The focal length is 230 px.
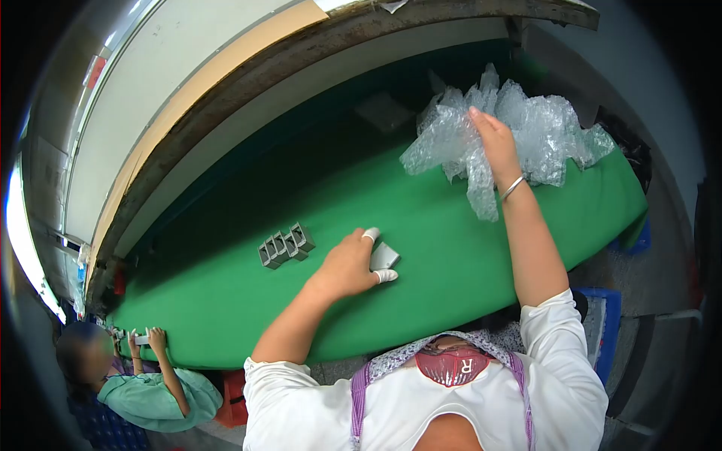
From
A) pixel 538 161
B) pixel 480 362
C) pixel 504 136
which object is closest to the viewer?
pixel 480 362

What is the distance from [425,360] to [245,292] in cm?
47.2

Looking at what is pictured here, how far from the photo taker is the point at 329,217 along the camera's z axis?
491 mm

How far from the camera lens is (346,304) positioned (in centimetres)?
39.9

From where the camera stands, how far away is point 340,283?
0.322m

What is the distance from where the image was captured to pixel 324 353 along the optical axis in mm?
390

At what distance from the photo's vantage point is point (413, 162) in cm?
32.2

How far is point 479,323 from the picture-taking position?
17.76 inches

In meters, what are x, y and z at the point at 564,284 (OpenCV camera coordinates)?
(0.312, 0.074, 0.243)

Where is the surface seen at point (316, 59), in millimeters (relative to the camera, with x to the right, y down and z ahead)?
(-55, -218, 221)

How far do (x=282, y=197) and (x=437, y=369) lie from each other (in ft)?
1.685

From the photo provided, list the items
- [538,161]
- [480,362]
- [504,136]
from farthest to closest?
[538,161]
[504,136]
[480,362]

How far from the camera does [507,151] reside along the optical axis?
0.797 ft

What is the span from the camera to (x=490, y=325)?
520mm

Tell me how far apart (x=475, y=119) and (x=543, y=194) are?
246mm

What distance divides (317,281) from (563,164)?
455mm

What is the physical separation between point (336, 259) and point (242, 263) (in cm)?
35.9

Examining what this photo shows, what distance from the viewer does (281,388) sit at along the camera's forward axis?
238 mm

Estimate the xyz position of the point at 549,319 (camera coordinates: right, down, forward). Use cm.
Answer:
(25.6, 11.4, 21.9)

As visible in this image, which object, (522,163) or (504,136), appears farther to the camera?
(522,163)

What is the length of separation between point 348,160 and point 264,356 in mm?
442

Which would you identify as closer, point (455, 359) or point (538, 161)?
point (455, 359)
